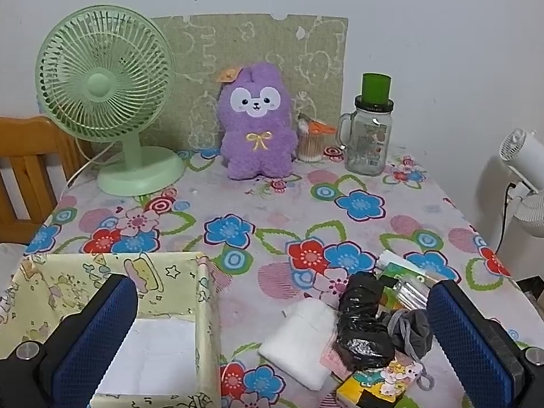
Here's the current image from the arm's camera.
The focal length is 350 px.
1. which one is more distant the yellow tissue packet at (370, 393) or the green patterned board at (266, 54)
The green patterned board lies farther out.
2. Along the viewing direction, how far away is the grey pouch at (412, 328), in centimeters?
The grey pouch at (412, 328) sits about 29.3 cm away.
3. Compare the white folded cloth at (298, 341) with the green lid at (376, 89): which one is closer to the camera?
The white folded cloth is nearer the lens.
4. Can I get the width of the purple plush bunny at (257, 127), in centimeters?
About 12.6 cm across.
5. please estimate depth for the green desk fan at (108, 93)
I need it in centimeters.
About 43.8 cm.
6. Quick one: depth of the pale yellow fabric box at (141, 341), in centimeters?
Estimated at 30.8 cm.
